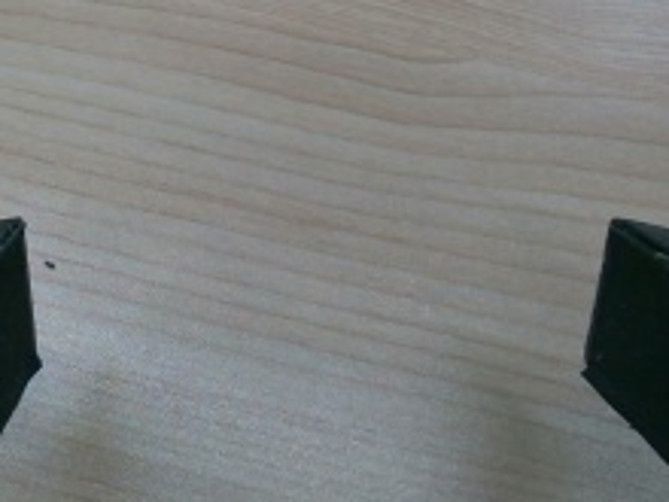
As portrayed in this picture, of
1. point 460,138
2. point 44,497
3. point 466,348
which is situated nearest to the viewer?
point 44,497

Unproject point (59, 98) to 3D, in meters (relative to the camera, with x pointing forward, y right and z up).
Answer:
(0.137, -0.060, 0.033)

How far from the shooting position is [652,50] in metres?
0.162

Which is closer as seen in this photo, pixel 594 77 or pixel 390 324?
pixel 390 324

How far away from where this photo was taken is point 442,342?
0.123 metres

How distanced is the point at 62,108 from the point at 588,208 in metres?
0.112

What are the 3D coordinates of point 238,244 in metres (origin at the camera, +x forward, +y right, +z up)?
(0.127, -0.019, 0.001)

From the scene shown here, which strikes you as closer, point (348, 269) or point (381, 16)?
point (348, 269)

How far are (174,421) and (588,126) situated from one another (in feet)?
0.348

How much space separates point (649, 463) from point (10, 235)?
0.347 ft

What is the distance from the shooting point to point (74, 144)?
0.435 feet

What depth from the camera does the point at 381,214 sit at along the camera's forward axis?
0.133 meters

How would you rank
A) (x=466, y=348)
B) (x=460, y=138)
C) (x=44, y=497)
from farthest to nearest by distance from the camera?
(x=460, y=138) → (x=466, y=348) → (x=44, y=497)

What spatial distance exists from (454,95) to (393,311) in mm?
54

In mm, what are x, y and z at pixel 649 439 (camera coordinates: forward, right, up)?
(90, 39, -24)

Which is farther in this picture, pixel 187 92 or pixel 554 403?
pixel 187 92

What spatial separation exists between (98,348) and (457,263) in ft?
0.224

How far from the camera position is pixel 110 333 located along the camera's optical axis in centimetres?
11.6

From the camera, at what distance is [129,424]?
0.109m

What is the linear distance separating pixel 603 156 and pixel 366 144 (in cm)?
5.0

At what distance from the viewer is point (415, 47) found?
0.155 metres

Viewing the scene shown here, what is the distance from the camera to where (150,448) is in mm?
108

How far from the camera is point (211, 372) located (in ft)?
0.376
